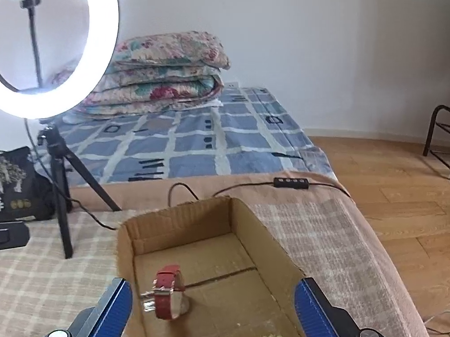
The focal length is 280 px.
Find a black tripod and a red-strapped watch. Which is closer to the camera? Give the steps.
Black tripod: pixel (59, 151), depth: about 36.1 cm
Red-strapped watch: pixel (170, 302), depth: about 26.0 cm
Depths: 26.0 < 36.1
Closer: red-strapped watch
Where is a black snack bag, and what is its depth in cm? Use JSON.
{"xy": [2, 187], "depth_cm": 42.5}
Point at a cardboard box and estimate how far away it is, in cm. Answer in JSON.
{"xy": [240, 278], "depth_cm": 33.6}
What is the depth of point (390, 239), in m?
0.833
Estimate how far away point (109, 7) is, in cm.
22.8
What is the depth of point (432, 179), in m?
1.148
